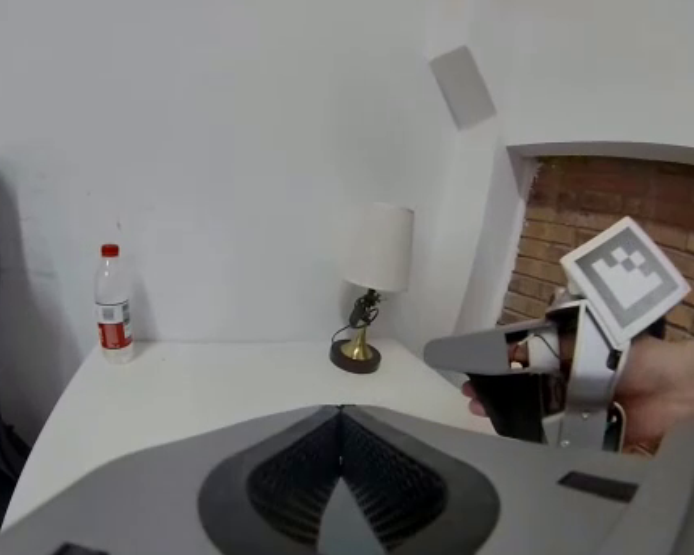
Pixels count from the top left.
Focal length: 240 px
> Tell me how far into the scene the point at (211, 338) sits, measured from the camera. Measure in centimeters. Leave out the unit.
54.5
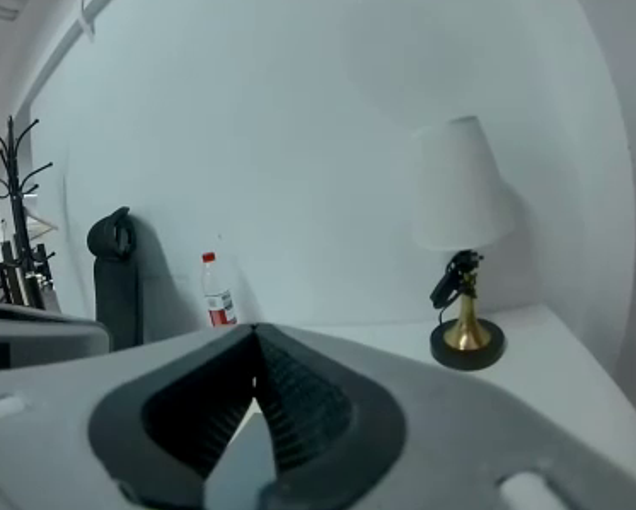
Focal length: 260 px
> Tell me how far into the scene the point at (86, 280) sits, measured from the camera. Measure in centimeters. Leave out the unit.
104.4
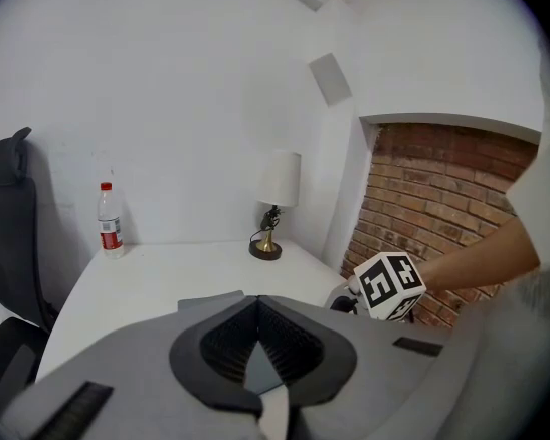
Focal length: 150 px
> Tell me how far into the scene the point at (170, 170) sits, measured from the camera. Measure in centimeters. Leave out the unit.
42.8
